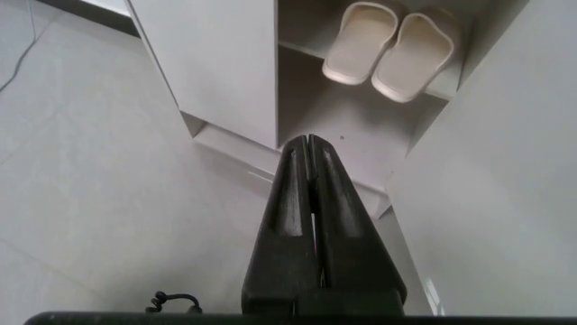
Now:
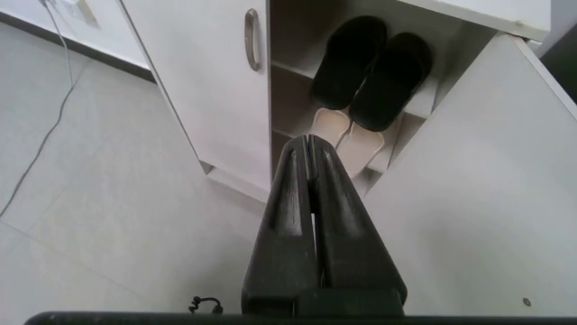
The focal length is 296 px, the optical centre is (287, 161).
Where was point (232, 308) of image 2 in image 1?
[217, 309]
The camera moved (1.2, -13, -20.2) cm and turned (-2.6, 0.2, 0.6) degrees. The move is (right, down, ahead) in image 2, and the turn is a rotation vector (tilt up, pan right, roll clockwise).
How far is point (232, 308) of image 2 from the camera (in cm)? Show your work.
In image 1: (217, 309)
Lens distortion: small
Corrected for the turn = (217, 309) rotated by (2.6, -0.2, -0.6) degrees = (219, 293)
Disparity in y = 293 - 308 = -15 px
Pixels from centre = 293 - 161 = 132 px
Depth = (focal length · move down - pixels from centre · move ahead) / disparity = (296 · (-13) - 132 · (-20.2)) / (-15) = (-3848 - (-2666.4)) / (-15) = -1181.6 / (-15) = 78.8 cm
